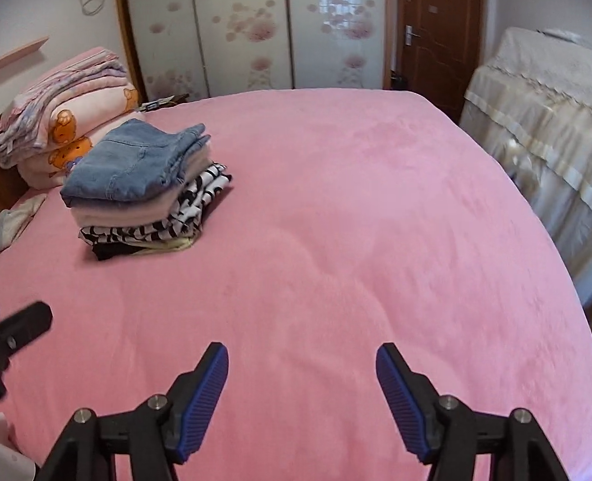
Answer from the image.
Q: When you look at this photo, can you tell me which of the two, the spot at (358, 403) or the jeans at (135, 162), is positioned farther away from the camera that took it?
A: The jeans at (135, 162)
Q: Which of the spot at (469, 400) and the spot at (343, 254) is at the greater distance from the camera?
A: The spot at (343, 254)
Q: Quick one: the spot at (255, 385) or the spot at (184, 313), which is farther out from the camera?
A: The spot at (184, 313)
